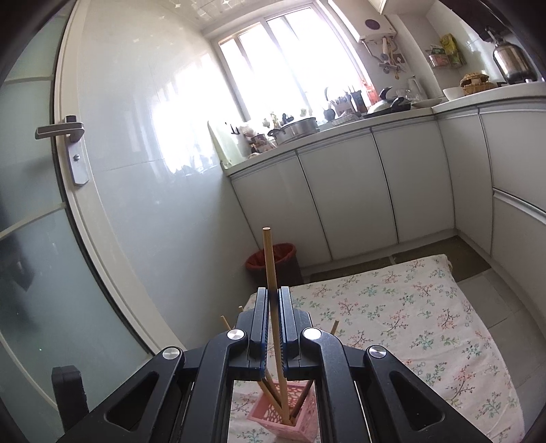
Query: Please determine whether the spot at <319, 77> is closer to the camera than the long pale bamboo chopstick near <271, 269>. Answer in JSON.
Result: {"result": false}
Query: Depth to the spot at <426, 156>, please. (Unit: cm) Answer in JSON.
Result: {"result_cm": 80.3}
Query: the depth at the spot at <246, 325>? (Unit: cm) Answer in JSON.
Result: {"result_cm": 8.8}
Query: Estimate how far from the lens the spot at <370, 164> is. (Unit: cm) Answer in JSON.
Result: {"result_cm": 90.7}
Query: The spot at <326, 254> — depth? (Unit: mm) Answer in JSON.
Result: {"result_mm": 1156}
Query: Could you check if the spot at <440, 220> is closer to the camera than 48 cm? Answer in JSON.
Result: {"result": false}
